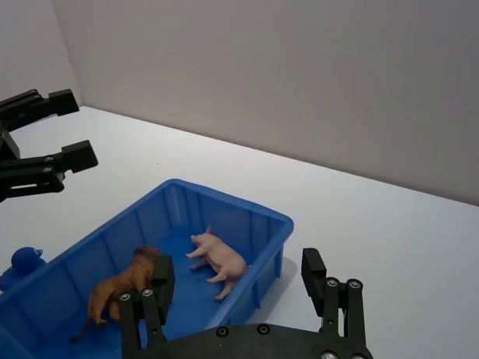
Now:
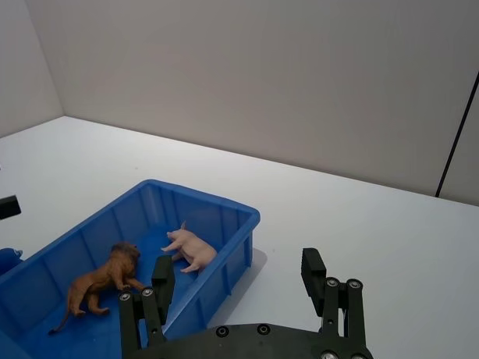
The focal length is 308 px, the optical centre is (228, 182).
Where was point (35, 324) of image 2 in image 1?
[55, 330]
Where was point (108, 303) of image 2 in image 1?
hidden
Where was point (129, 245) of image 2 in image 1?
[151, 249]
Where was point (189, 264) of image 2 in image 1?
[215, 273]
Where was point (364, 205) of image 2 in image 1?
[401, 213]
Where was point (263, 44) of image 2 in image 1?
[296, 35]
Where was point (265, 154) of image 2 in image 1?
[292, 153]
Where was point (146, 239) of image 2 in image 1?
[168, 241]
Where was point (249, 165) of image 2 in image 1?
[275, 164]
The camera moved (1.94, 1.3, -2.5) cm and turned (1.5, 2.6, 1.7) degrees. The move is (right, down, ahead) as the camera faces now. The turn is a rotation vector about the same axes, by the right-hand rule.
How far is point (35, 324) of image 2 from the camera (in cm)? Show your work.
In image 1: (55, 330)
Lens distortion: small
Without the rotation = (55, 330) rotated by (-1.5, -2.6, -1.7) degrees = (38, 350)
Disparity in y = 350 - 324 = 26 px
Pixels from centre = 350 - 182 = 168 px
Depth = (focal length * move down - pixels from centre * move ahead) / disparity = (308 * 1.3 - 168 * (-2.5)) / 26 = (400.4 - (-420)) / 26 = 820.4 / 26 = 31.6 cm
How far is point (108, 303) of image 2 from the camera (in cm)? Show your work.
In image 1: hidden, so can't triangulate
Estimated depth: about 33.5 cm
